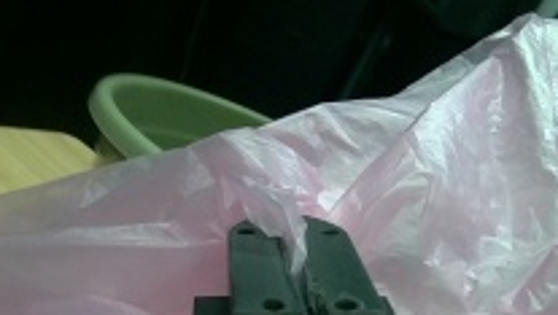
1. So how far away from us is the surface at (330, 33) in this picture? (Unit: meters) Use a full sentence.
Measured from the camera, the surface at (330, 33) is 1.75 m away.
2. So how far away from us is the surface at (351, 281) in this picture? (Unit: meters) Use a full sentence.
Measured from the camera, the surface at (351, 281) is 0.09 m away.
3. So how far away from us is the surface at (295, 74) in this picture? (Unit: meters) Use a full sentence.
Measured from the camera, the surface at (295, 74) is 1.78 m away.
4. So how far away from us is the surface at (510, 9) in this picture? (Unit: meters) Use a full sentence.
Measured from the camera, the surface at (510, 9) is 2.00 m away.
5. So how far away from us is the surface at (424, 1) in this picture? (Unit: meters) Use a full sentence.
Measured from the camera, the surface at (424, 1) is 1.96 m away.
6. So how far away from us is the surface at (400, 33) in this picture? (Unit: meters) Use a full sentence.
Measured from the camera, the surface at (400, 33) is 2.04 m away.
